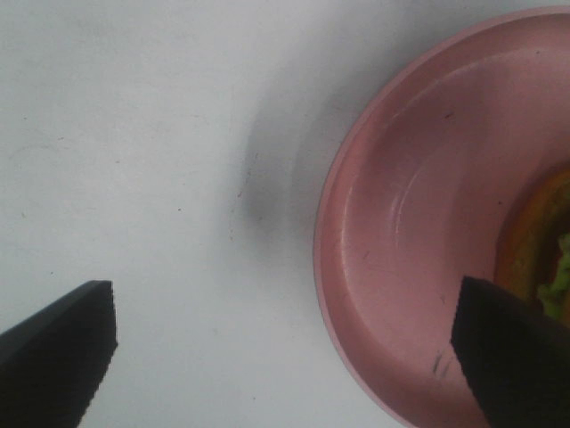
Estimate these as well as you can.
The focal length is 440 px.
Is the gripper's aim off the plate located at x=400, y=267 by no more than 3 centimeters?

no

